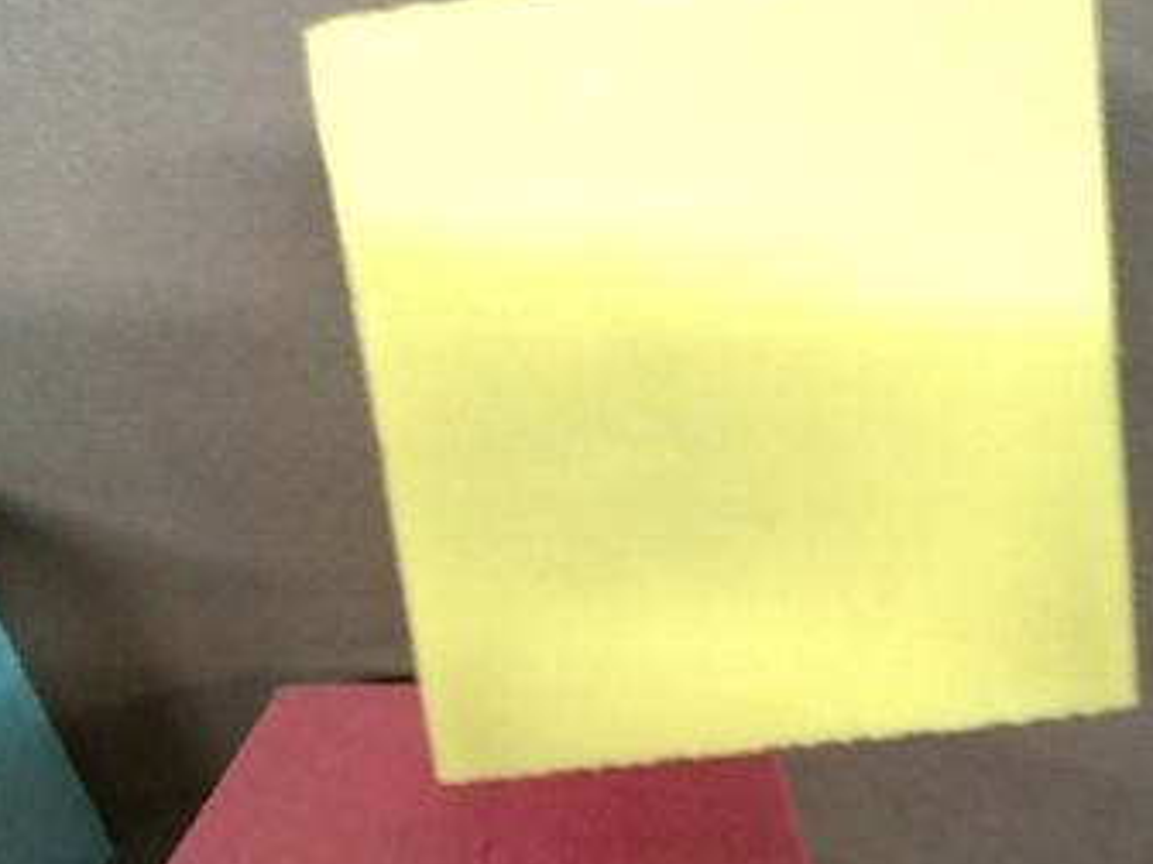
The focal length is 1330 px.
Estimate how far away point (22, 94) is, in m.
0.160
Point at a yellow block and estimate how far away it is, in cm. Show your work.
Position in the image: (725, 241)
Edge pixels: (374, 401), (1109, 307)
Apparent span = sqrt((1109 - 374)^2 + (401 - 307)^2) = 741 px
Real span: about 5.7 cm
Distance = focal length * real span / apparent span = 1330 * 5.7 / 741 = 10.2 cm
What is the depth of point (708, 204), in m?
0.100
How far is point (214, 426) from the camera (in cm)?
16.9
